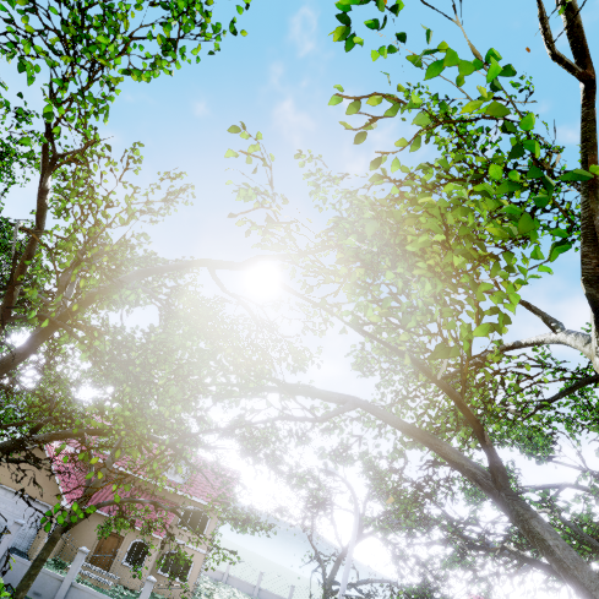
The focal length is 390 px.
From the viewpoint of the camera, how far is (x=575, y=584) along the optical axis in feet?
12.8

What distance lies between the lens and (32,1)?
5016mm

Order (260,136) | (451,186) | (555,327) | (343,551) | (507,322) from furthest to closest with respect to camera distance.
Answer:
(343,551) > (555,327) > (260,136) > (507,322) > (451,186)

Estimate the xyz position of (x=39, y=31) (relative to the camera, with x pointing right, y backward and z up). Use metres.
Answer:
(-3.83, -5.47, 3.94)

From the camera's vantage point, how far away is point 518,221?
213 cm

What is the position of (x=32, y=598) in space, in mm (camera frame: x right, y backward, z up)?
(-12610, -17353, -14072)

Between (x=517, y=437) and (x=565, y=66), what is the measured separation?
35.0 feet

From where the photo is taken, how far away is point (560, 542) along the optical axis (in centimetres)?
415

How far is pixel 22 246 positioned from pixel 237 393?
50.0 feet

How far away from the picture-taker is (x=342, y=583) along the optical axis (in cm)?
1264

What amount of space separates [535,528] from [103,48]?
7975mm

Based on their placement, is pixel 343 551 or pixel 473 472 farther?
pixel 343 551

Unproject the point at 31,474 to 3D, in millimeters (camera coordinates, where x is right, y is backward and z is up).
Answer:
(-16909, -23199, -11016)

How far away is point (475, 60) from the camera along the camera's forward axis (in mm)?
2265

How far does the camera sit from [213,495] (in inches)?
1172

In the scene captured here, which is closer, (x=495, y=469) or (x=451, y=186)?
(x=451, y=186)

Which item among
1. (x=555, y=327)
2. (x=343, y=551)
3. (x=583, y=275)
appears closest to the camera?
(x=583, y=275)

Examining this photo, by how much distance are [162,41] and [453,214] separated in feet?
15.5

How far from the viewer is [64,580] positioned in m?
17.8

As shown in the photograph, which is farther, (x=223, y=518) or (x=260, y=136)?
(x=223, y=518)

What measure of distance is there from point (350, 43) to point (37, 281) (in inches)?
158

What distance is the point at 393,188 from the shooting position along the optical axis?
3208 millimetres

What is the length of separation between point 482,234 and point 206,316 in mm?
6584
